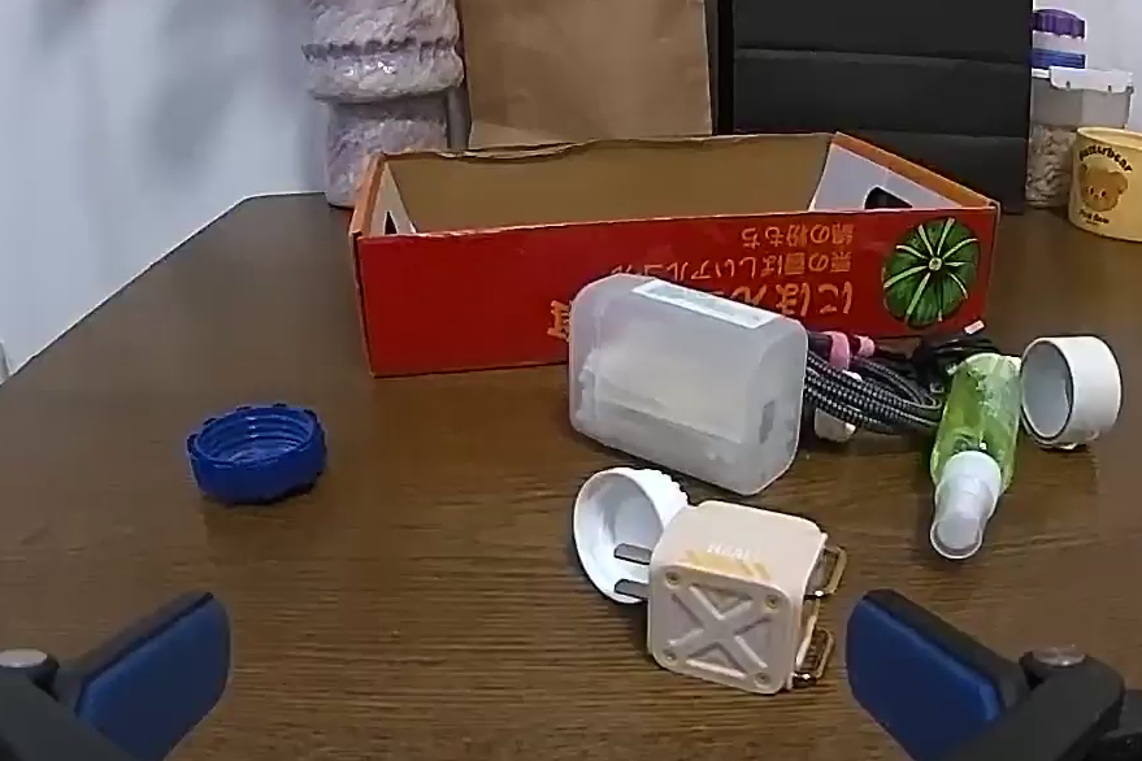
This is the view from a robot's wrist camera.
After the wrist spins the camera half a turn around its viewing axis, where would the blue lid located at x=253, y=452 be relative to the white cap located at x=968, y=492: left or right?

right

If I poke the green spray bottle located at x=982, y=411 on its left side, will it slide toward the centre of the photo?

no

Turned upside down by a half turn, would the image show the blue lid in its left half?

no

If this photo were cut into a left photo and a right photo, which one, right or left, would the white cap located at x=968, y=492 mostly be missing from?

left

